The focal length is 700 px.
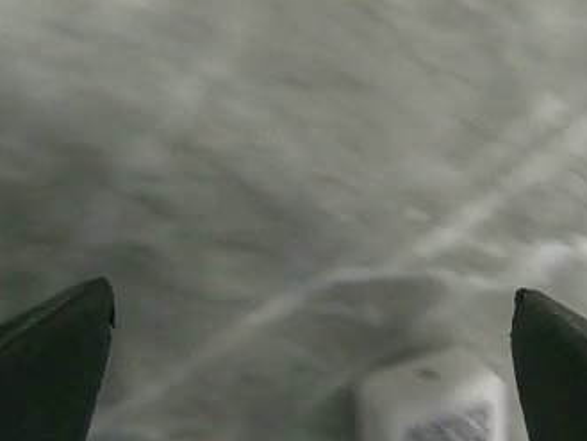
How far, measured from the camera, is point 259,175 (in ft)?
0.532

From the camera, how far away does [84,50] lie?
141 mm

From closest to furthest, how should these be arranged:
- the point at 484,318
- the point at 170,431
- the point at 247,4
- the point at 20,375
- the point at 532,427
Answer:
1. the point at 20,375
2. the point at 532,427
3. the point at 247,4
4. the point at 170,431
5. the point at 484,318

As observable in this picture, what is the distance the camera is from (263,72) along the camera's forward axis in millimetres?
156

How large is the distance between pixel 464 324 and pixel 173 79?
0.106 m

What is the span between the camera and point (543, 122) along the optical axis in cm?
18.7

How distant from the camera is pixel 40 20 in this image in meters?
0.137

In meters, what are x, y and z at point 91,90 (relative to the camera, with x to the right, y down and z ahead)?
(-0.041, -0.026, 0.144)

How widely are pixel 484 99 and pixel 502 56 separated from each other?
0.039 feet

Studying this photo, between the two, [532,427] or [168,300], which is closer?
[532,427]

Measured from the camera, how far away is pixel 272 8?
0.152 m

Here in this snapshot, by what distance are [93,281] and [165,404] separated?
43 mm

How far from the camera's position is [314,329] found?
17.9 centimetres

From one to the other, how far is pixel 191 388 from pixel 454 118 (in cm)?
9.4

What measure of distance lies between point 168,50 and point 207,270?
0.050 metres

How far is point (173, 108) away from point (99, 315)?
4.6 cm

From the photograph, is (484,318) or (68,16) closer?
(68,16)

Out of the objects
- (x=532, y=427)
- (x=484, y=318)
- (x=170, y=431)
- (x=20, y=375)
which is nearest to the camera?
(x=20, y=375)

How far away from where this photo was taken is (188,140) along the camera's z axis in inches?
6.06

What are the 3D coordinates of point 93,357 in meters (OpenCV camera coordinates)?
(-0.039, 0.027, 0.138)

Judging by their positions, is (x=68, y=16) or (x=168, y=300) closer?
(x=68, y=16)

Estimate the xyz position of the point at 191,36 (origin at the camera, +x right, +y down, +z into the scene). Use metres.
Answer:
(-0.021, -0.039, 0.148)

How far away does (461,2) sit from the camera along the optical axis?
168mm
